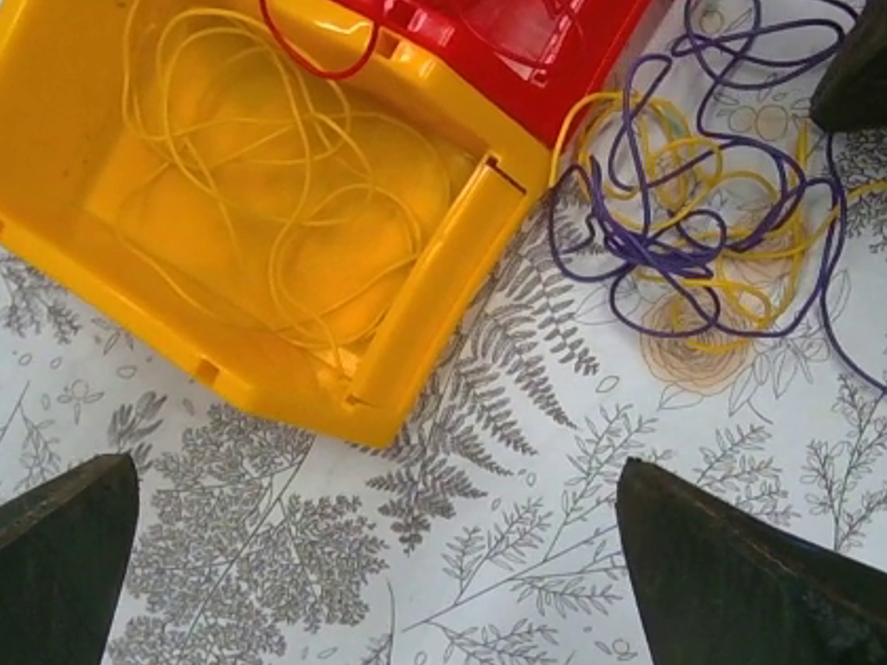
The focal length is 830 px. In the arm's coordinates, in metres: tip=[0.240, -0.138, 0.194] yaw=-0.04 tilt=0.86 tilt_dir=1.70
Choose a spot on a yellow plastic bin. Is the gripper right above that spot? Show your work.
Yellow plastic bin: pixel (36, 159)
Where the gripper would land: (473, 411)
Error right in the image ≈ -0.158 m
Error up in the image ≈ 0.095 m
Image right, in the arm's axes = (cos(yaw), sin(yaw)) = (cos(-0.04), sin(-0.04)) = (0.999, -0.040)
Image up, in the arm's axes = (-sin(yaw), cos(yaw)) = (0.040, 0.999)
Move = error right · image right + error up · image up = -0.158 · (0.999, -0.040) + 0.095 · (0.040, 0.999) = (-0.154, 0.101) m
Goal = tip + move = (0.240, -0.138) + (-0.154, 0.101) = (0.086, -0.037) m
Length of the move = √((-0.154)² + 0.101²) = 0.184 m
Lined up (within 0.02 m)? 0.184 ≥ 0.02, so no
